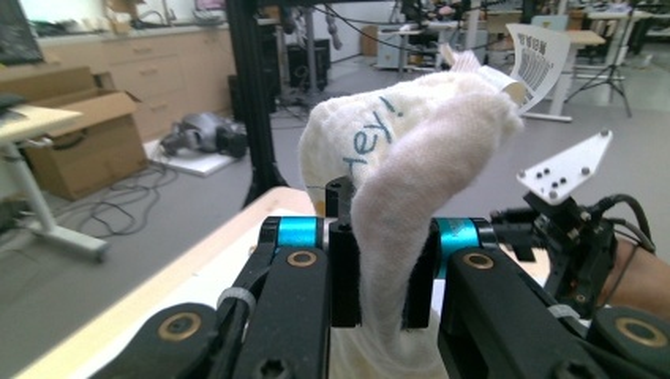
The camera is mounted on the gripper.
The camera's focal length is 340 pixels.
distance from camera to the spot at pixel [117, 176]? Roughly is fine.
214 cm
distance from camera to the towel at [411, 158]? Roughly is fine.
7 cm
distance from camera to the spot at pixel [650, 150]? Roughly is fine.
242 cm
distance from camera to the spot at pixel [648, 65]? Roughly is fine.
462 cm
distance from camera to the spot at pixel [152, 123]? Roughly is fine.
261 cm
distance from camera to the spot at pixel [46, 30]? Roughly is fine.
217 cm
